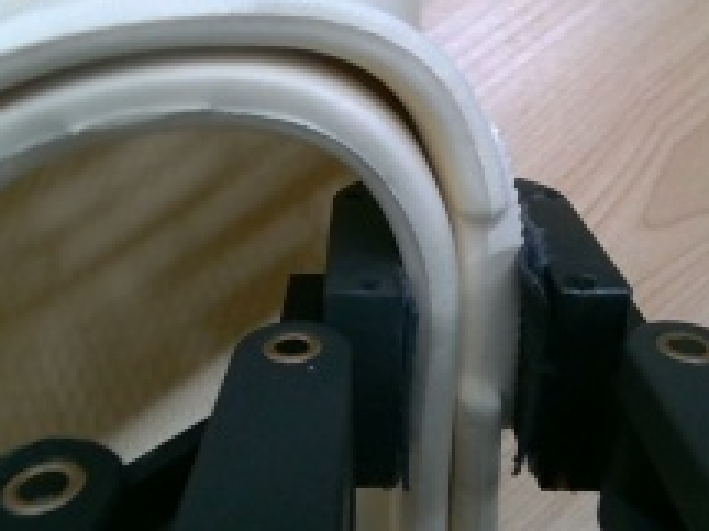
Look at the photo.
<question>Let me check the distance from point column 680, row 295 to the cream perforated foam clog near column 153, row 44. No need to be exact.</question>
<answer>About 0.14 meters.</answer>
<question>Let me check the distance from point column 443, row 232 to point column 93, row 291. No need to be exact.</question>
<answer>About 0.10 meters.</answer>
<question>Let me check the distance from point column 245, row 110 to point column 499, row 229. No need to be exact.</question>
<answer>About 0.03 meters.</answer>
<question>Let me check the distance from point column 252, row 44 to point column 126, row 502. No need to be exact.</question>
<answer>About 0.05 meters.</answer>
